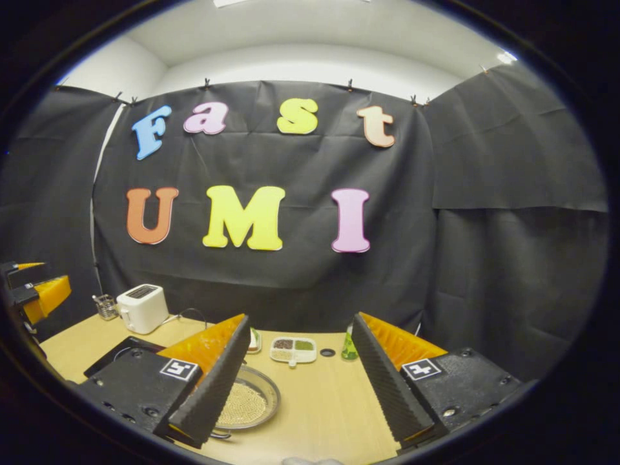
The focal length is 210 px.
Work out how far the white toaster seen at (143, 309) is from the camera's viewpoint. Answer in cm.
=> 51.7 cm
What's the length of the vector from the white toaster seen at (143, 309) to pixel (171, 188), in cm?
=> 57.5 cm
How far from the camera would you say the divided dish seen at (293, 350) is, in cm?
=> 60.0 cm
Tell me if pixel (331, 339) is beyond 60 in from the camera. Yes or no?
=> No
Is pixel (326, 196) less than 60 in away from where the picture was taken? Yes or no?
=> Yes
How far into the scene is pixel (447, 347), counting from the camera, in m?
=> 0.656 m
